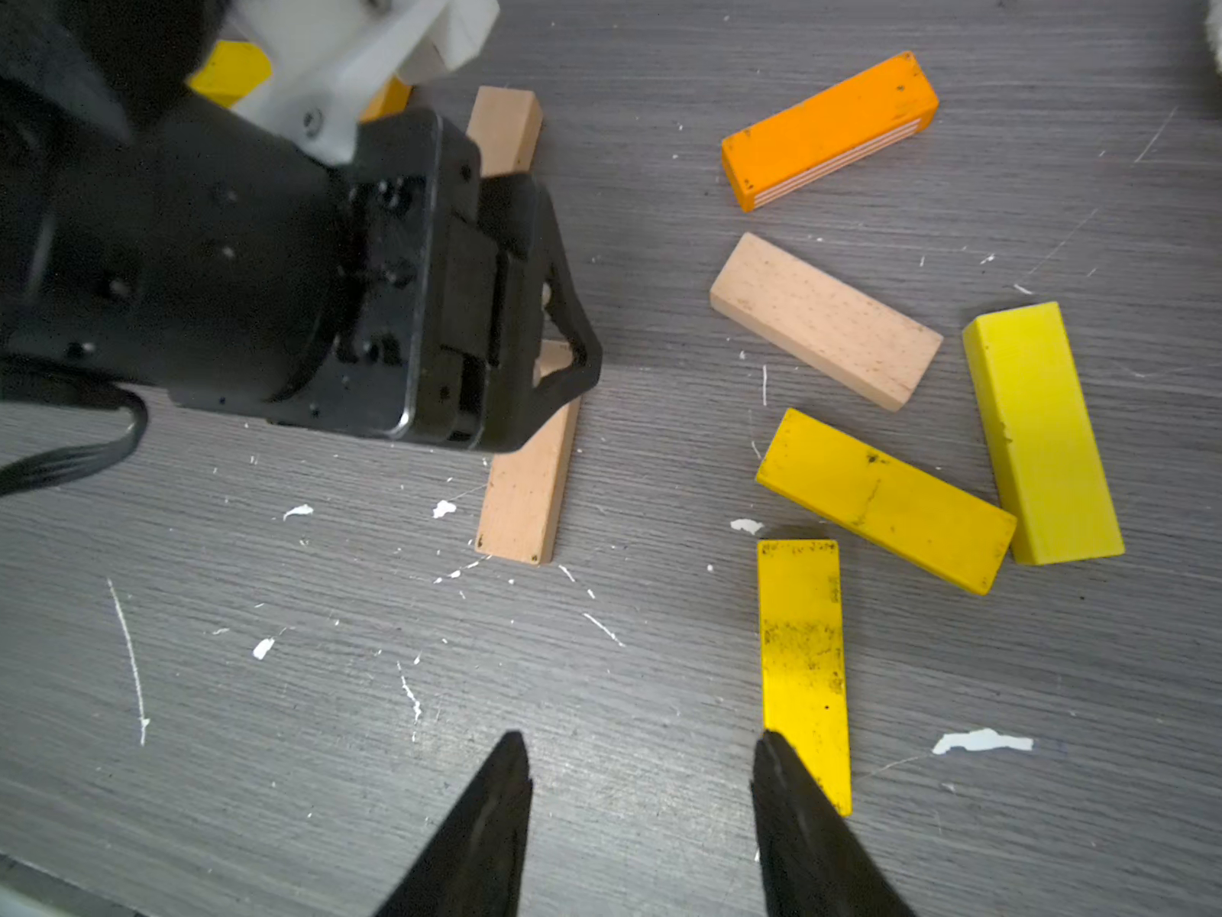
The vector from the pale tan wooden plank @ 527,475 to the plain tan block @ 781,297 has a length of 13 centimetres.
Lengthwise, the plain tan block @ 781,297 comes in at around 9 centimetres.
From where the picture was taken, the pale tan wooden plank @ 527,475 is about 22 centimetres away.
